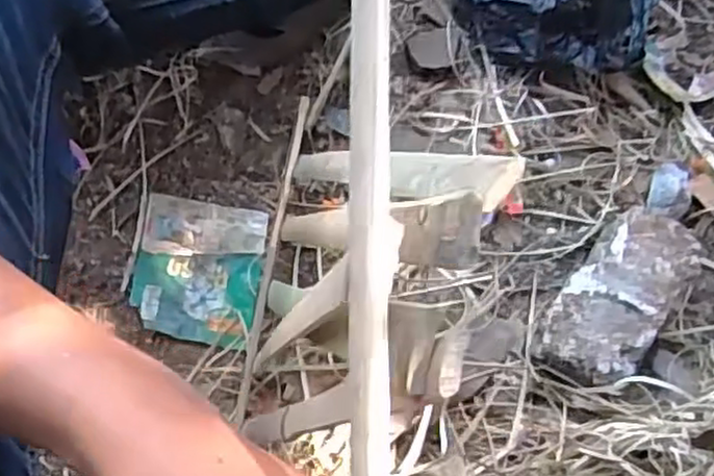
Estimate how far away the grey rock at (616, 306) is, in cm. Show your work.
Edges: (670, 217), (569, 376)
Real size ~ 16.9 cm
Apparent size = sqrt((670 - 569)**2 + (376 - 217)**2) = 188 px
Focal length ~ 740 px
Distance from the camera = focal length * real size / apparent size = 740 * 16.9 / 188 = 66.5 cm
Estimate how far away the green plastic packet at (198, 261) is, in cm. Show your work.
Edges: (209, 203), (184, 341)
Real size ~ 13.3 cm
Apparent size = sqrt((209 - 184)**2 + (341 - 203)**2) = 140 px
Distance from the camera = focal length * real size / apparent size = 740 * 13.3 / 140 = 70.3 cm
